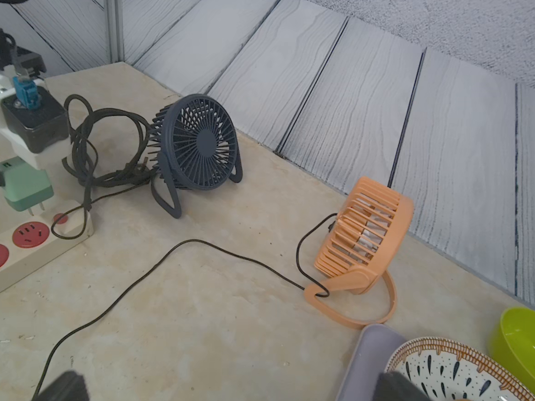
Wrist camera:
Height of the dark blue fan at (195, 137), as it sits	127 millimeters.
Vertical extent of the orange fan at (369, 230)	138 millimeters.
